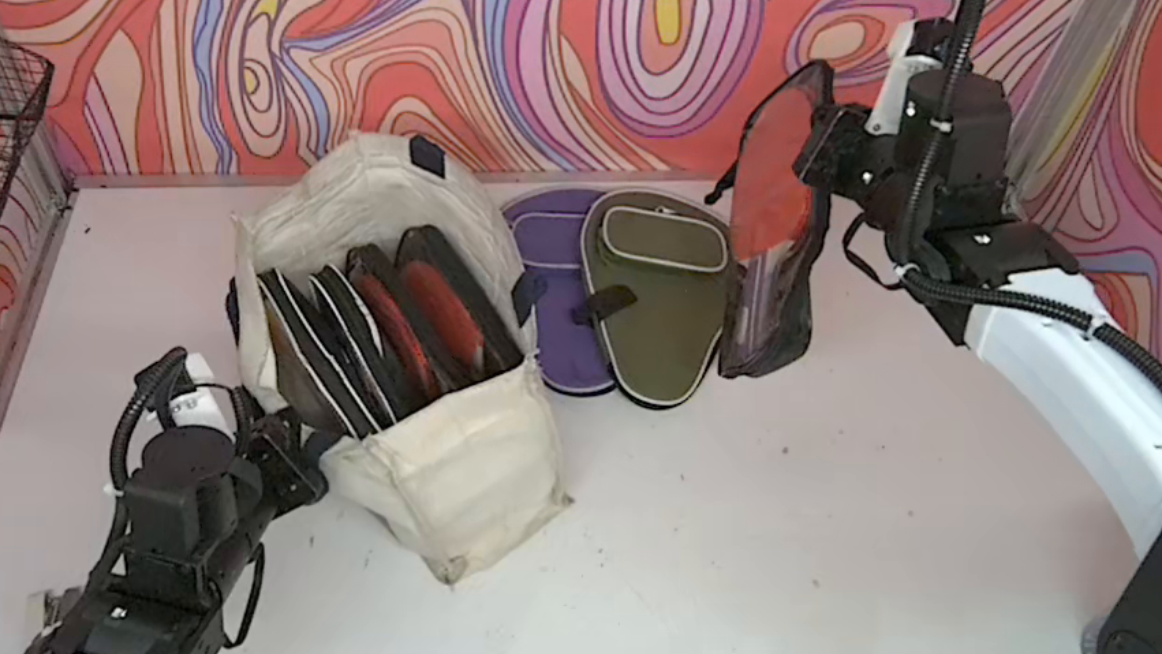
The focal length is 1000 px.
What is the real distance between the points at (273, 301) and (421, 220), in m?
0.17
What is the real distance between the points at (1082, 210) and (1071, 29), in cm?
20.3
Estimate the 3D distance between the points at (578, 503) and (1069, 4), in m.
0.76
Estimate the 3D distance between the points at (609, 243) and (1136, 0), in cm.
59.8
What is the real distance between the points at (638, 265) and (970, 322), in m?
0.50
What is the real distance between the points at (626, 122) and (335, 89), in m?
0.35
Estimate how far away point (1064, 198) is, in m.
1.17
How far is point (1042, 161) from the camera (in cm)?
121.7
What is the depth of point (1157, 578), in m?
0.47
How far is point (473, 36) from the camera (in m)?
1.12
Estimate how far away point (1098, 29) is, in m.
1.08
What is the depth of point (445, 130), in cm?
121.7
